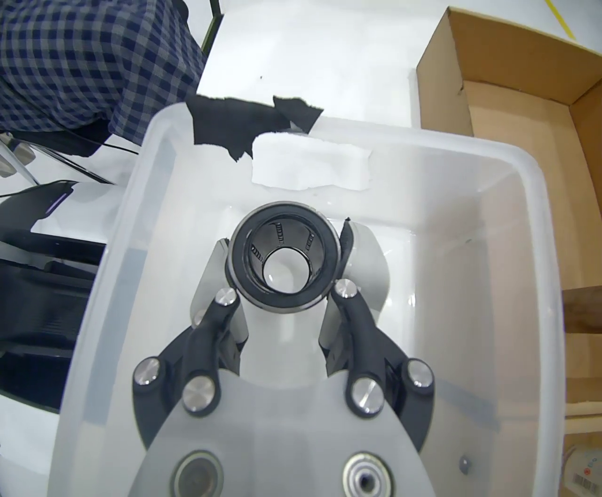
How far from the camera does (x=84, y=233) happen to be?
437mm

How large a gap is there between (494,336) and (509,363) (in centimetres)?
1.4

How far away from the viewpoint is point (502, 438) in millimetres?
89

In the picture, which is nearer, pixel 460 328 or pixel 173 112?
pixel 173 112

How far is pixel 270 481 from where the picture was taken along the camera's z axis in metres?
0.043

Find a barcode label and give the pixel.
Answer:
(584, 465)

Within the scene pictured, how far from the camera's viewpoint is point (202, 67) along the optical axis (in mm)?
331

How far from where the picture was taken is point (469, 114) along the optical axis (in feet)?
0.488

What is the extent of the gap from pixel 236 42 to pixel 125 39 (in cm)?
12.4

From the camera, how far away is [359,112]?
0.232 metres

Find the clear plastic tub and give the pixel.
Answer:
[534,188]

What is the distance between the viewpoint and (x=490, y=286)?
0.114 m

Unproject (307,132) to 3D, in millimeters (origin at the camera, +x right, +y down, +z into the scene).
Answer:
(7, -54, 111)

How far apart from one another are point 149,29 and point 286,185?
0.277 metres

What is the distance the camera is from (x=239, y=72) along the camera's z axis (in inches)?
9.82

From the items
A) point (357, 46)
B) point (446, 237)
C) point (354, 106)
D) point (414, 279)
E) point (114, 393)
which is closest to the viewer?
point (114, 393)

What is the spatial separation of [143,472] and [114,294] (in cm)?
6.9

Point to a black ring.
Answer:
(281, 211)

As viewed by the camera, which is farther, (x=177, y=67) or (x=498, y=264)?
(x=177, y=67)

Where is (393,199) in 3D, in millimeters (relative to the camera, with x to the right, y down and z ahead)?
(73, -30, 160)
